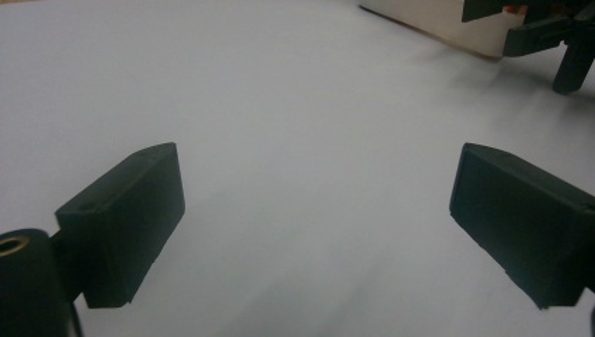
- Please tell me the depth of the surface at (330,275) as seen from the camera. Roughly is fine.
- 0.14 metres
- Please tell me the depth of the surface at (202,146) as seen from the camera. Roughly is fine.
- 0.19 metres
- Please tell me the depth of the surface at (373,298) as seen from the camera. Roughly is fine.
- 0.14 metres
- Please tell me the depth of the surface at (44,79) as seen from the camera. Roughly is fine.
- 0.22 metres
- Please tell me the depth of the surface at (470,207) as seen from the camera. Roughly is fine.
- 0.08 metres
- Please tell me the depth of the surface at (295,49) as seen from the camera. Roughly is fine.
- 0.31 metres
